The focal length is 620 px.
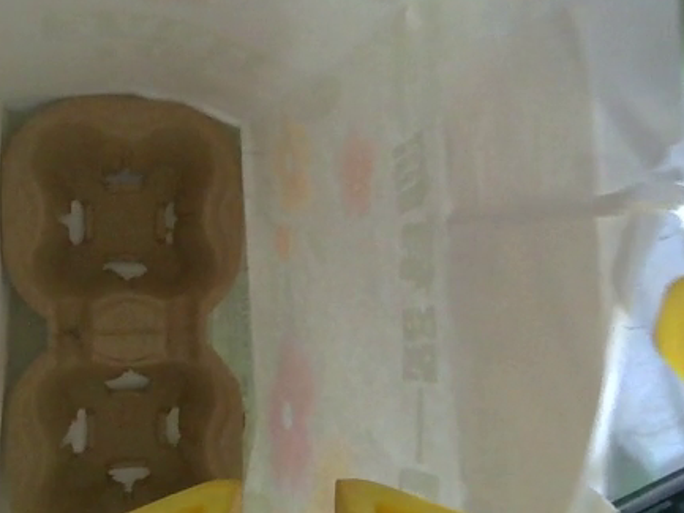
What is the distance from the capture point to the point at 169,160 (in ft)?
0.993

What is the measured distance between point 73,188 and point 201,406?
0.126 metres

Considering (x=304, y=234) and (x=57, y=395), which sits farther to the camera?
(x=57, y=395)

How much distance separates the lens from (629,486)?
0.460 m

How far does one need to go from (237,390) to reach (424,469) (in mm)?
144

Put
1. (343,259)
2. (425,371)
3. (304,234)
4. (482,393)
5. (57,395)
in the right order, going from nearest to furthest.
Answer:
(482,393) < (425,371) < (343,259) < (304,234) < (57,395)

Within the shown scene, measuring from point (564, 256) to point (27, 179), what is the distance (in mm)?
226

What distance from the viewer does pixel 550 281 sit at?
13.4 cm

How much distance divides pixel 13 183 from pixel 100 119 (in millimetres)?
48

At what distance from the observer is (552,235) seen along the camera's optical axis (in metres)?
0.134

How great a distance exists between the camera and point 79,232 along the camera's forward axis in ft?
1.008

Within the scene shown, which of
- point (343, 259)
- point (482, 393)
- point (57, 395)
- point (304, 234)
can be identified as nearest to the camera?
point (482, 393)

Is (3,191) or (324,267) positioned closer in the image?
(324,267)

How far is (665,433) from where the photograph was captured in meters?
0.476

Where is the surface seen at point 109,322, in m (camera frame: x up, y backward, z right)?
(-0.030, -0.271, -0.105)

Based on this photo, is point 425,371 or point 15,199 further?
point 15,199

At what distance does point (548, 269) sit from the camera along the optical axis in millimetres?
134

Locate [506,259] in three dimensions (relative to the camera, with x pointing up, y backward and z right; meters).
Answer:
(-0.001, -0.145, 0.037)

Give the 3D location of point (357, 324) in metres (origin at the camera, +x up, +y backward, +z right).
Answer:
(-0.023, -0.208, 0.005)

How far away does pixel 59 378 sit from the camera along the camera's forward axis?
271 mm

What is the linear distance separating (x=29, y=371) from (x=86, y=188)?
0.096 metres

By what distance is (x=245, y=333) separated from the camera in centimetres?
34.2

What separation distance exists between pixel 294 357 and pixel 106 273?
0.115 metres
